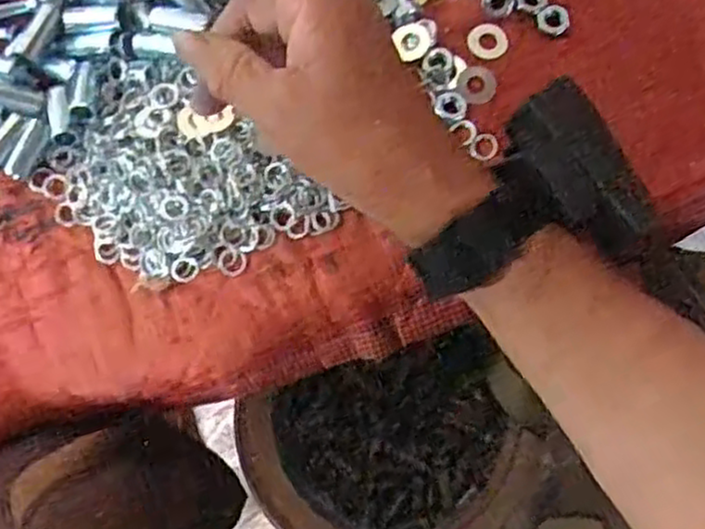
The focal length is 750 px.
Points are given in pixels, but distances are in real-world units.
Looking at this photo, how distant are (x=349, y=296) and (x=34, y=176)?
7.31 inches

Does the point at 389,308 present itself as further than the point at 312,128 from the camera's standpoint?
Yes

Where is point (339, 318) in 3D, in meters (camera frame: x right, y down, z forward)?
(-0.007, 0.028, 0.392)

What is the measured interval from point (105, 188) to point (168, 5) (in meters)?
0.105

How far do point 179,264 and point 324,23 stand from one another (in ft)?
0.544

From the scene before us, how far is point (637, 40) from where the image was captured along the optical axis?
0.404m

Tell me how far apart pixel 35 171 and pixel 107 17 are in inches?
3.64

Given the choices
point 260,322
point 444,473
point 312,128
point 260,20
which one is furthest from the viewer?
point 444,473

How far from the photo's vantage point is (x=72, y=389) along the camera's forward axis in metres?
0.383

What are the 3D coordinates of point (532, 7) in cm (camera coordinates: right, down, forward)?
(9.9, -14.1, 41.1)

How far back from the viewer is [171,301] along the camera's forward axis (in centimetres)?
38.9

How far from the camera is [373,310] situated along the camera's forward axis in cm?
39.2

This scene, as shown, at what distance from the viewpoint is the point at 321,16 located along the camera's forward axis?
27.7 centimetres

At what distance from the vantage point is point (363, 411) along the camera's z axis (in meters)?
0.722

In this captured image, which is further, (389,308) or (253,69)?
(389,308)

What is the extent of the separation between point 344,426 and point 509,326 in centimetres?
45.8

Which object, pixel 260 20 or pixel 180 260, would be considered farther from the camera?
pixel 180 260

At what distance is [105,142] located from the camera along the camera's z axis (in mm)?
396

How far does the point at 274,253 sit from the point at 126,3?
157 mm

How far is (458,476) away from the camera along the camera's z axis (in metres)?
0.709

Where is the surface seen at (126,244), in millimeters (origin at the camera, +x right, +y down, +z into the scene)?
(-120, -11, 394)

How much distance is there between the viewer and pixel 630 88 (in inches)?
16.22

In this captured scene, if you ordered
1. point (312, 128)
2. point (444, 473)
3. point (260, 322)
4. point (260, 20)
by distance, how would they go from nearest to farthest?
point (312, 128), point (260, 20), point (260, 322), point (444, 473)
